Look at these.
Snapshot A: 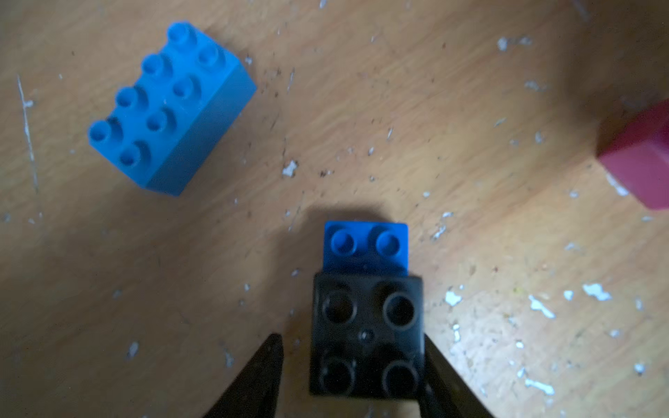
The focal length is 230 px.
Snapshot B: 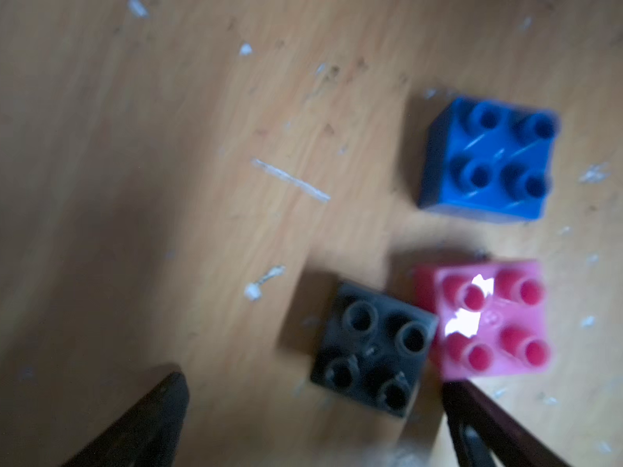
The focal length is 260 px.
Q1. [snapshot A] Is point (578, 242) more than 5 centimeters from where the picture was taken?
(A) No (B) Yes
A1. B

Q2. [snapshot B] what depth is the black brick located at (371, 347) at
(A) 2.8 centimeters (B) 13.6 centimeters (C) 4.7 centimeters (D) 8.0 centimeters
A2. D

